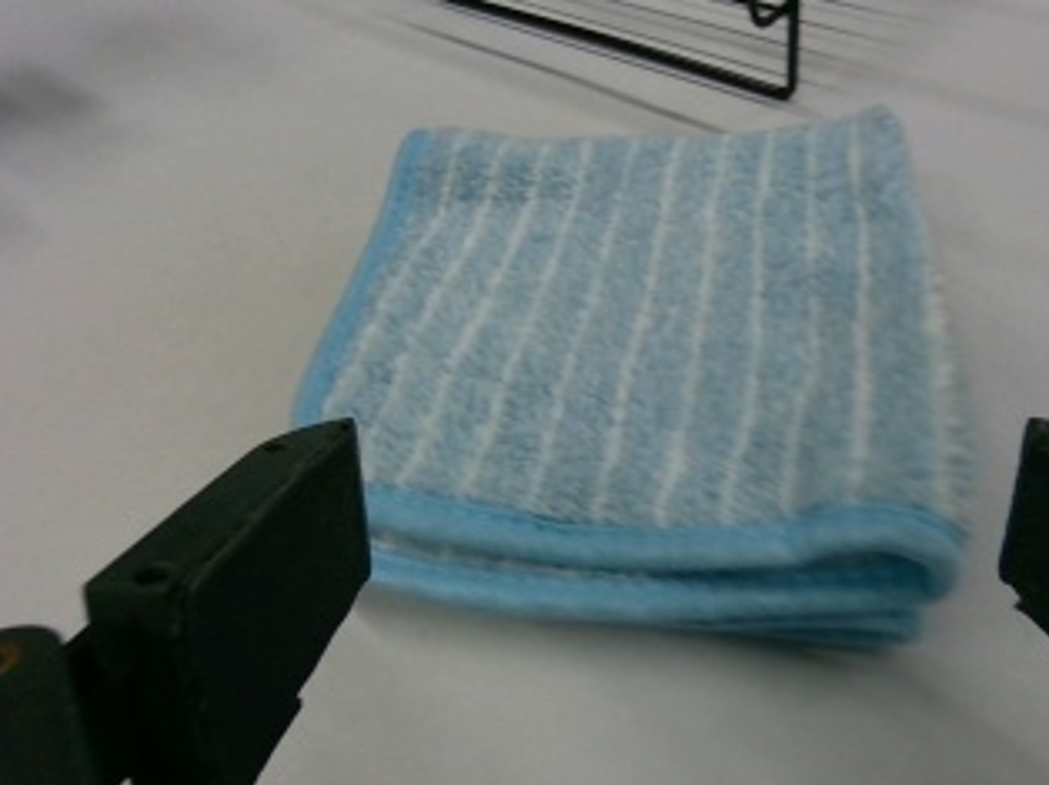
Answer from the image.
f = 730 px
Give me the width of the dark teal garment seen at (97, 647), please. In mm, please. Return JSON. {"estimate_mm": null}
check: width of the folded cloth seen at (646, 352) < 66 mm? Return JSON. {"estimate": false}
